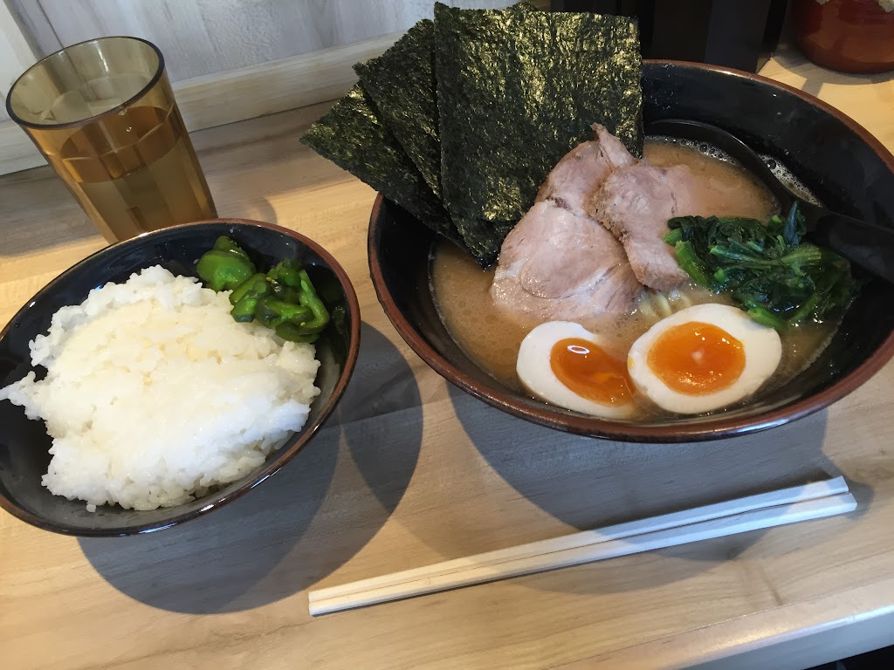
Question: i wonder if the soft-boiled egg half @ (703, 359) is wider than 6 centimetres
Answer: Nope

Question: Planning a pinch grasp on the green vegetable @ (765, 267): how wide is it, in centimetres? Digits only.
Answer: 4.5

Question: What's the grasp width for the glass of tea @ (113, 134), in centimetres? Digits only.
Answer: 6.0

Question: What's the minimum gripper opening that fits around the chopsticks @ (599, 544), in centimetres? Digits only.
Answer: 0.9

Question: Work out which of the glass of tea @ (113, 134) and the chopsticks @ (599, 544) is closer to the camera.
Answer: chopsticks

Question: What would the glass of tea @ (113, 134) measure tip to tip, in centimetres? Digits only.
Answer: 9.1

